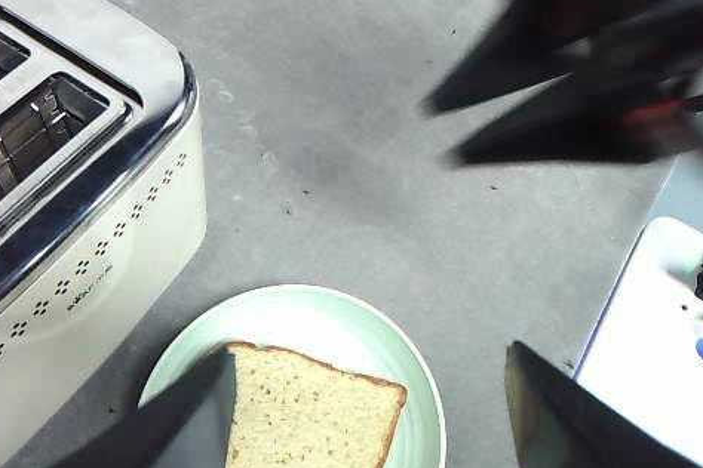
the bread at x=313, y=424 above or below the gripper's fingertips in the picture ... below
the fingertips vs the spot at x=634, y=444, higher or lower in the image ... higher
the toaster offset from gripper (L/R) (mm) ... 150 left
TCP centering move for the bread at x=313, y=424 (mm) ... 38 left / 207 down
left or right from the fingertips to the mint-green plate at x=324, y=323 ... left
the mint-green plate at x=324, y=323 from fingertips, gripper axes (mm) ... 36 left / 178 down / 314 forward
